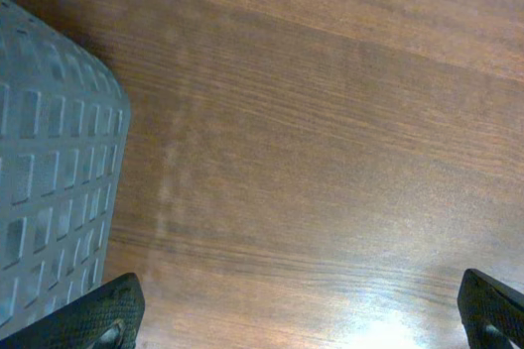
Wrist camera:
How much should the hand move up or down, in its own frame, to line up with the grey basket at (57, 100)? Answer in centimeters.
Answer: 2.6 cm up
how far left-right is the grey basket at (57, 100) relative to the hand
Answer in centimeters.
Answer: 15.4 cm to the left
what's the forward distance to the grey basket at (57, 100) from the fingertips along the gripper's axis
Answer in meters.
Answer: 0.129 m
